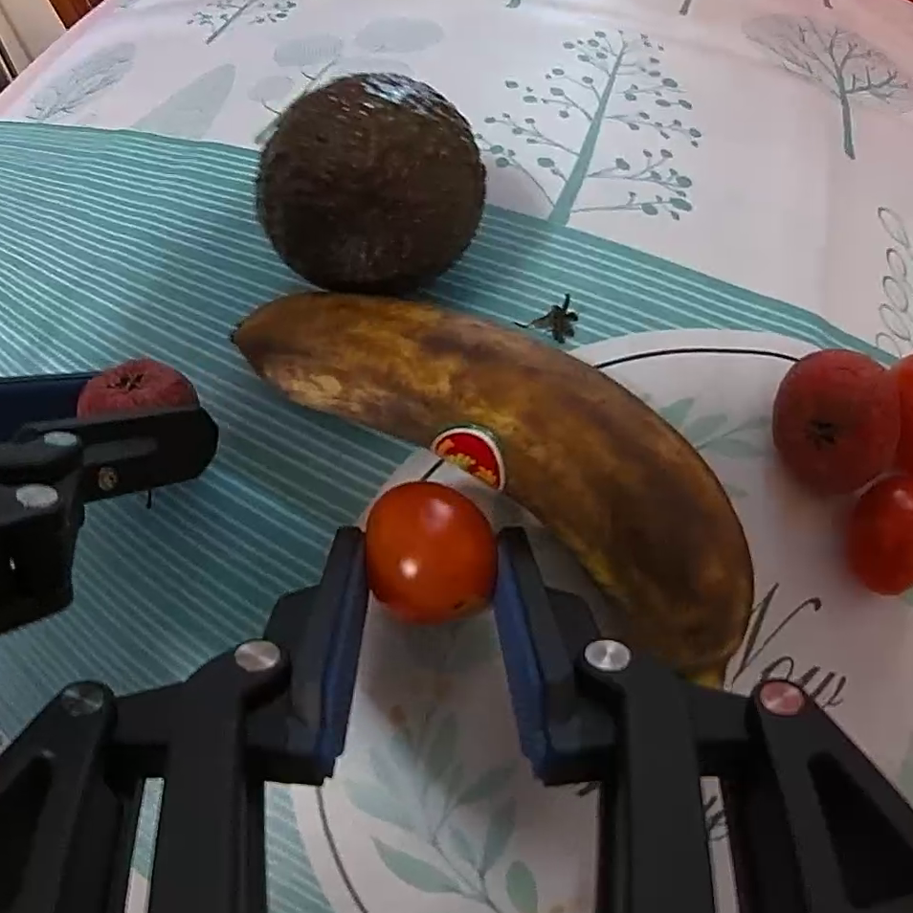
Seen from the camera, in which direction would pushing the brown banana sideways first bring it nearer to the red tomato near (429, 546): left or right?
left

If the robot visits the red tomato near (429, 546) first and then the brown banana, which way does it travel between them, left or right?
right

If someone wrote a plus sign in front of their answer for the length of the red tomato near (429, 546) minus the length of the dark round avocado-like fruit near (370, 180), did they err?
yes

In top-left-origin pixel coordinates, would checking whether the y of the red tomato near (429, 546) exceeds the y of the dark round avocado-like fruit near (370, 180) return true?
yes

